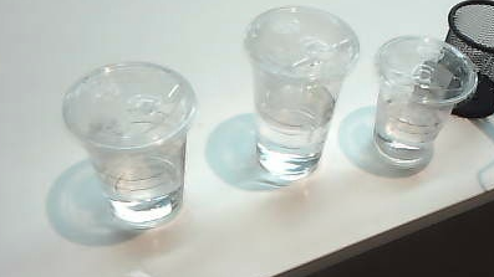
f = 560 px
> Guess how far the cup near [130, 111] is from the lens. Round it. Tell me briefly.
In this image, the depth of the cup near [130, 111] is roughly 43 cm.
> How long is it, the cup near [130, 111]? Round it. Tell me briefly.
Based on the photo, the length of the cup near [130, 111] is estimated at 14 cm.
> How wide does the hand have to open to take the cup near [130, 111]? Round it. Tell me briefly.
For the cup near [130, 111], the width is 9 cm.
